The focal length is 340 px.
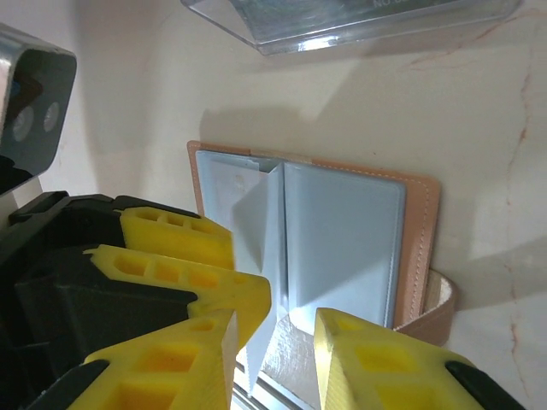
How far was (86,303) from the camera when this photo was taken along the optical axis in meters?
0.09

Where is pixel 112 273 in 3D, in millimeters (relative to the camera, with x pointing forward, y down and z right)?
(101, 21, -48)

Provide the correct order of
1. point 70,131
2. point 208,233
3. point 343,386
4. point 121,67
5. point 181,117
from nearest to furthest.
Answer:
point 343,386 → point 208,233 → point 181,117 → point 121,67 → point 70,131

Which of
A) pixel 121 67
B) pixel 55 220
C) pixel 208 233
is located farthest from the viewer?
pixel 121 67

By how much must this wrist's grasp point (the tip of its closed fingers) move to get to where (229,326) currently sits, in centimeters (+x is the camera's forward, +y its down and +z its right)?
(-1.3, -0.4, -1.2)

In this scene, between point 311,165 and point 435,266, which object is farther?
point 311,165

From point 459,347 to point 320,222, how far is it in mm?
79

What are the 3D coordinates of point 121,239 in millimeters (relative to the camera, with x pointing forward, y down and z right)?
(141, 15, -63)

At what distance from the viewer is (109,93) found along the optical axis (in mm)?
296

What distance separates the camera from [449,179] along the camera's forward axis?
0.406ft

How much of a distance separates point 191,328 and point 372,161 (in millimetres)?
101

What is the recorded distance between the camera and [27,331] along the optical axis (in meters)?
0.10

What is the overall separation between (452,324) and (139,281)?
4.87 inches

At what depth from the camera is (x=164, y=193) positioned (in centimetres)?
28.0

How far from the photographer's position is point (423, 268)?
133mm

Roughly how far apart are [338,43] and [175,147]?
14.9cm

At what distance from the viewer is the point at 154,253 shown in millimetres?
145

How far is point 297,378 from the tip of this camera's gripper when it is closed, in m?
0.16

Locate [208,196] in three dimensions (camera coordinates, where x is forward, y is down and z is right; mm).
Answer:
(221, -5, -42)

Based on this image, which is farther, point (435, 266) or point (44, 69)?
point (435, 266)

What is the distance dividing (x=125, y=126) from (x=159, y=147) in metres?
0.06

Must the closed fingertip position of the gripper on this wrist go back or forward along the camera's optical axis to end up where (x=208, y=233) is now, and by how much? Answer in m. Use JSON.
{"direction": "forward", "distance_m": 0.062}

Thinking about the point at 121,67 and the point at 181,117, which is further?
the point at 121,67

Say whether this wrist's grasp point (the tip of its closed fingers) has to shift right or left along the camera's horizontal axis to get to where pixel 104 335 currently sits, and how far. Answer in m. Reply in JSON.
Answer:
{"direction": "left", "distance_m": 0.049}

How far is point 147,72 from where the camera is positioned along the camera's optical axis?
0.24 metres

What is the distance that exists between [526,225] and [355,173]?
0.208 ft

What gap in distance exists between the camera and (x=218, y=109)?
0.20 meters
